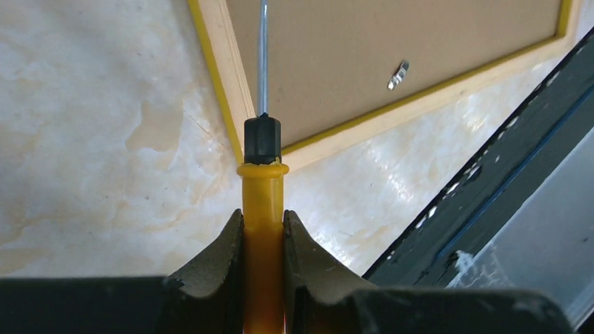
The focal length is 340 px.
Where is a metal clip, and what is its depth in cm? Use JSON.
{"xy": [401, 73], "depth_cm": 25.1}
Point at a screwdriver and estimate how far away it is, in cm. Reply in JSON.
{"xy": [262, 169], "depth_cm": 11.8}
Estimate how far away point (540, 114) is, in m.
0.360
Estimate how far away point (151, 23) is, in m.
0.184
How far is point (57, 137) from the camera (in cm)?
18.5
